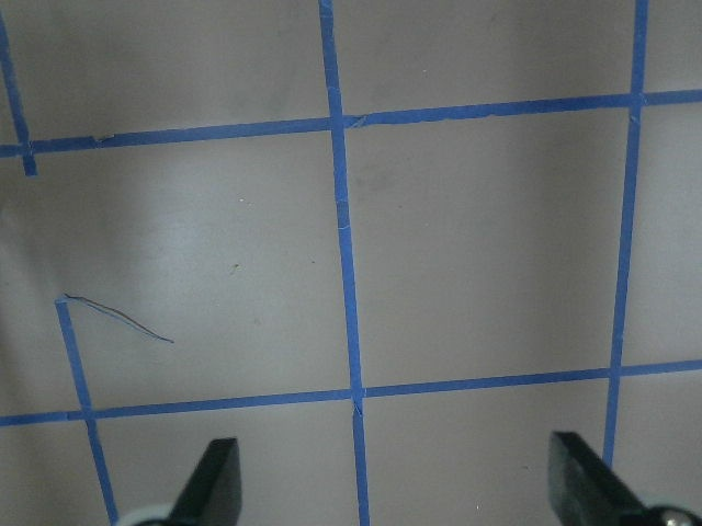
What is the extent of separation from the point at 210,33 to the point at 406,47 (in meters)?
0.15

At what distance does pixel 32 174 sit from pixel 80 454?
262mm

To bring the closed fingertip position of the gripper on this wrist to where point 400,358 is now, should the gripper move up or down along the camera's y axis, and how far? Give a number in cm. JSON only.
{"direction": "down", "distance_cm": 3.0}

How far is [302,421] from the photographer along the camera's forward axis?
1.554ft

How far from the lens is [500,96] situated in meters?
0.40

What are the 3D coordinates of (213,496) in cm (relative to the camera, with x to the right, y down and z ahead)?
(-3.4, 5.6, 11.8)

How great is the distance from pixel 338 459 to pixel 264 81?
1.140ft

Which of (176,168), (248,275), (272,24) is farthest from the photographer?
(248,275)

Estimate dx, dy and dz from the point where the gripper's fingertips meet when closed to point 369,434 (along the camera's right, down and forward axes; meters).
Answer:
(0.000, 0.106, 0.320)

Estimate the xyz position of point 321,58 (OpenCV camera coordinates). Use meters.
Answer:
(-0.027, -0.154, 0.388)

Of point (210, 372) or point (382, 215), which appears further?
point (210, 372)

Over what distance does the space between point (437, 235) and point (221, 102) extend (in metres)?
0.20

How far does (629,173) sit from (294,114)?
27.9cm

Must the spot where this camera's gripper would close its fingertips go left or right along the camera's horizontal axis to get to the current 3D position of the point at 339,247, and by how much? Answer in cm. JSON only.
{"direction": "left", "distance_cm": 2.6}

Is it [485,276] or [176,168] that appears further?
[485,276]

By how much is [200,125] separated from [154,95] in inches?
1.58

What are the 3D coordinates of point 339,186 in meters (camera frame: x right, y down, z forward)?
(-0.015, -0.060, 0.415)

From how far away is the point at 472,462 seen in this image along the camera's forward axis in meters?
0.49

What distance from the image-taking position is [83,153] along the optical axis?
1.317 feet

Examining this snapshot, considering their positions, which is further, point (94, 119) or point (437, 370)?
point (437, 370)

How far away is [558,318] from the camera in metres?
0.45

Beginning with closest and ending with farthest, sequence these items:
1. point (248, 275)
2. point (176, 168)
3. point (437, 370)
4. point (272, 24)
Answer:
1. point (272, 24)
2. point (176, 168)
3. point (248, 275)
4. point (437, 370)

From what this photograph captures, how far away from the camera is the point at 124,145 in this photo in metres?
0.40

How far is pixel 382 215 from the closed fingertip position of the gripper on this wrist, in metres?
0.28

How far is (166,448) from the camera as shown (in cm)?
47.7

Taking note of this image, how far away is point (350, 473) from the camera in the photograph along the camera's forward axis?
0.49m

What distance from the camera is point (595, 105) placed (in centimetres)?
40.4
